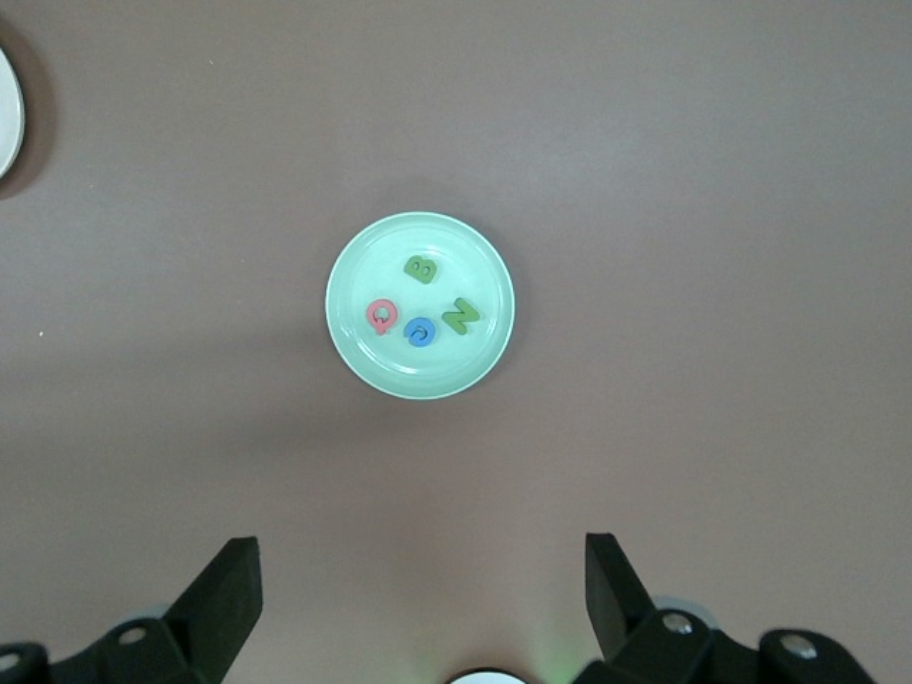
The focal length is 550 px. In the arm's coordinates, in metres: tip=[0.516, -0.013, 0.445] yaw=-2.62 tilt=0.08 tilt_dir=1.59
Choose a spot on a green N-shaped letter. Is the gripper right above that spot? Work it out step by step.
Green N-shaped letter: at (466, 314)
Spot straight below the gripper: (461, 322)
Offset right in the picture ≈ 0.006 m
Offset up in the picture ≈ 0.009 m
Picture right, in the arm's axes = (cos(yaw), sin(yaw)) = (cos(-2.62), sin(-2.62)) = (-0.867, -0.498)
Picture up, in the arm's axes = (-sin(yaw), cos(yaw)) = (0.498, -0.867)
Move = offset right · picture right + offset up · picture up = 0.006 · (-0.867, -0.498) + 0.009 · (0.498, -0.867) = (-0.001, -0.011) m
Goal = tip + move = (0.516, -0.013) + (-0.001, -0.011) = (0.515, -0.024) m
Distance to move = √((-0.001)² + (-0.011)²) = 0.011 m
Lined up (within 0.02 m)? 0.011 < 0.02, so yes
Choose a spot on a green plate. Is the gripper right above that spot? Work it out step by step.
Green plate: at (419, 291)
Spot straight below the gripper: (461, 322)
Offset right in the picture ≈ -0.044 m
Offset up in the picture ≈ 0.034 m
Picture right, in the arm's axes = (cos(yaw), sin(yaw)) = (cos(-2.62), sin(-2.62)) = (-0.867, -0.498)
Picture up, in the arm's axes = (-sin(yaw), cos(yaw)) = (0.498, -0.867)
Move = offset right · picture right + offset up · picture up = -0.044 · (-0.867, -0.498) + 0.034 · (0.498, -0.867) = (0.055, -0.008) m
Goal = tip + move = (0.516, -0.013) + (0.055, -0.008) = (0.571, -0.021) m
Distance to move = √(0.055² + (-0.008)²) = 0.056 m
Lined up (within 0.02 m)? 0.056 ≥ 0.02, so no
